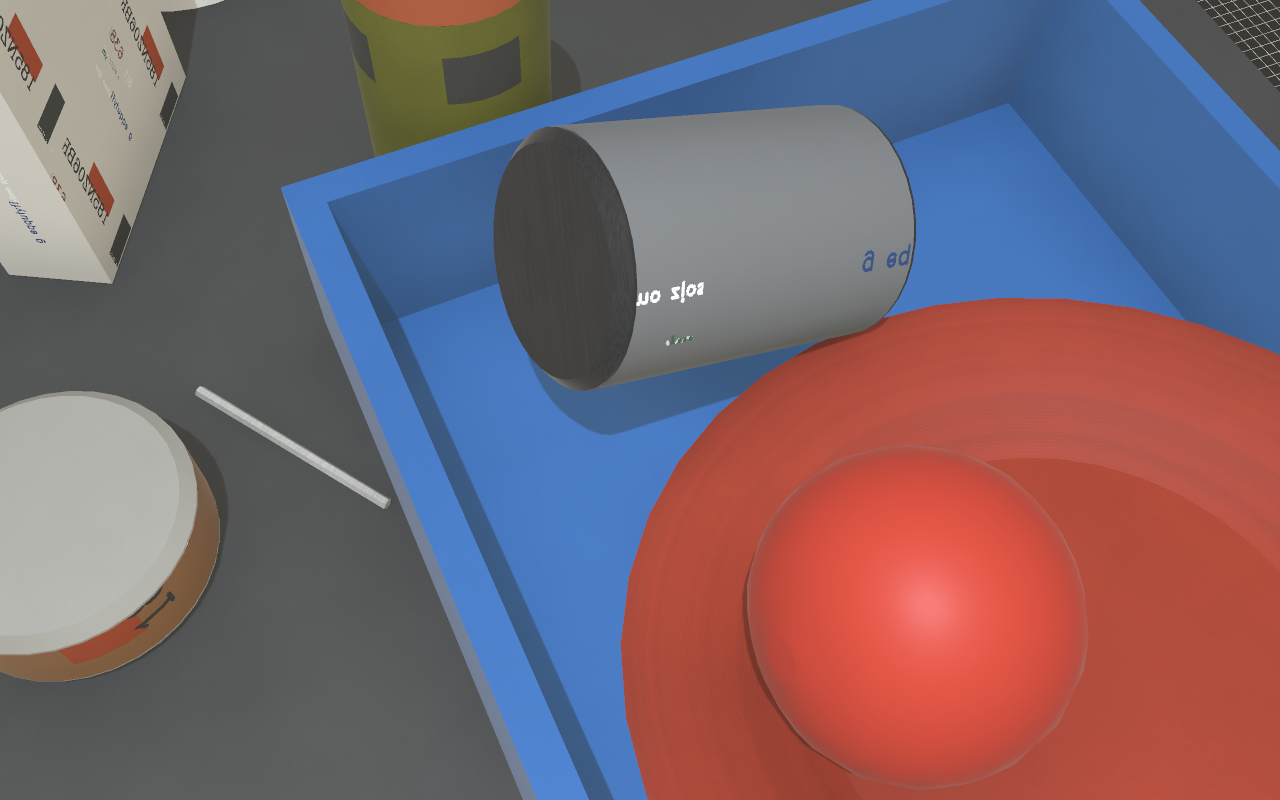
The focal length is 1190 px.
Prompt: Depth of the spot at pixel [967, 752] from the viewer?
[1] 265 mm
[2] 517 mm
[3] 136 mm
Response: [1]

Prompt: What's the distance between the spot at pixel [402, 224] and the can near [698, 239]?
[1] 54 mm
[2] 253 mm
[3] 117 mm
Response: [3]

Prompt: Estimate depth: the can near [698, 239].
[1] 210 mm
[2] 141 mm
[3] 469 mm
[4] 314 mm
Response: [4]

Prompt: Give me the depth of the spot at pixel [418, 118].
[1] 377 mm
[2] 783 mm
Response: [1]

